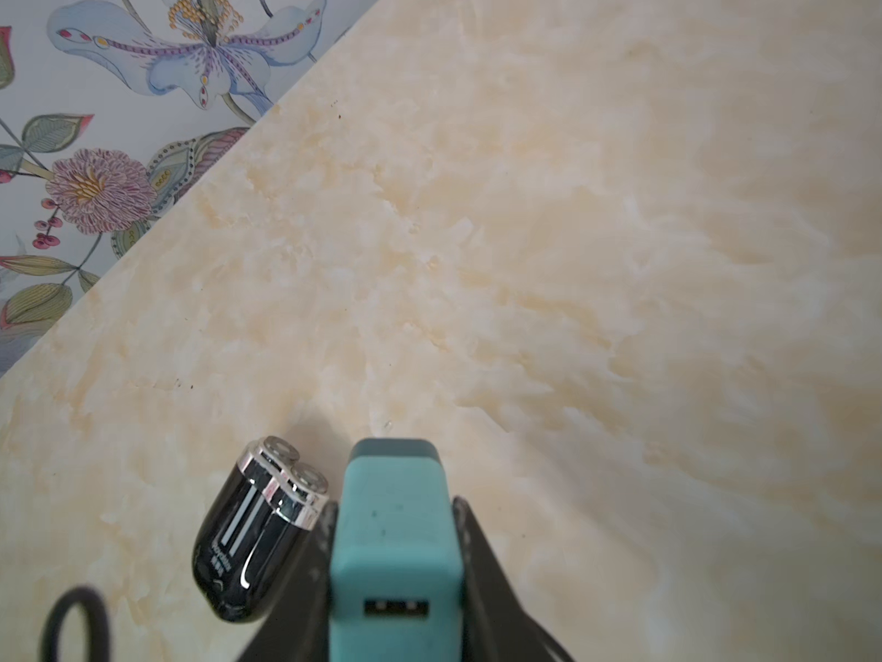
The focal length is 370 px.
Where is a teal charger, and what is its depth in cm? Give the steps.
Pixel: (398, 557)
Edges: (332, 549), (460, 551)
Span in the image = √((460 − 332)² + (551 − 549)²) = 128 px
Real span ≈ 2.5 cm
Distance = focal length × real span ÷ span in the image = 370 × 2.5 ÷ 128 = 7.2 cm
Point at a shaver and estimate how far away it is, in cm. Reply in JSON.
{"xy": [269, 502], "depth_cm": 17.3}
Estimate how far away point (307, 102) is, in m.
0.340
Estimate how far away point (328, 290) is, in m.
0.249
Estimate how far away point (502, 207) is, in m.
0.221
